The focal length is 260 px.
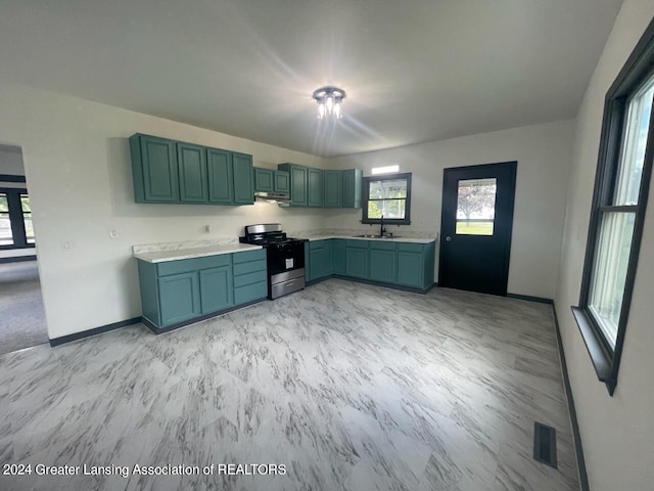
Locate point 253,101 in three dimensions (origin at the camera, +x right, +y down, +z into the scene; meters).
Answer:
(-0.82, -1.61, 2.92)

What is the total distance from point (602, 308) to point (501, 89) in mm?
2238

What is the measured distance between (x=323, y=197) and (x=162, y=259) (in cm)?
338

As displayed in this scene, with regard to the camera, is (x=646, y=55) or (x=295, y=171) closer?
(x=646, y=55)

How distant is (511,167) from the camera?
4.01 meters

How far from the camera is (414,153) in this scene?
4.90m

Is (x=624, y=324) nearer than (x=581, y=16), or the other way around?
(x=624, y=324)

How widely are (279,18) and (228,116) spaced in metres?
1.92

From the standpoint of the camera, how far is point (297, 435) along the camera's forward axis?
170 cm

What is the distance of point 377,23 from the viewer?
1734 millimetres

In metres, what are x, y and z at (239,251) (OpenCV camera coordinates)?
(-1.24, 0.08, 3.71)

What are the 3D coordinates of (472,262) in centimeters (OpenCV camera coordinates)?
(250, 29, 448)

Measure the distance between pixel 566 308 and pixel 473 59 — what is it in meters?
2.49

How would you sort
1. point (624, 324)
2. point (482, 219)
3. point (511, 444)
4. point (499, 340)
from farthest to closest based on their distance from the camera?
point (482, 219) → point (499, 340) → point (511, 444) → point (624, 324)

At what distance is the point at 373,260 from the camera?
4.95 metres

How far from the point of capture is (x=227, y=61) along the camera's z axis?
2160mm

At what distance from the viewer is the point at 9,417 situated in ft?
6.11

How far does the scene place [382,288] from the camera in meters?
4.85

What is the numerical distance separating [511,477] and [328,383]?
4.18 feet

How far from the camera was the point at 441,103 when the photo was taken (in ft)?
9.88

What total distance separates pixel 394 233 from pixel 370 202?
34.2 inches

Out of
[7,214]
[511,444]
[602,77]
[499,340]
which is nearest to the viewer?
[511,444]

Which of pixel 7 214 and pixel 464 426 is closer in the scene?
pixel 464 426
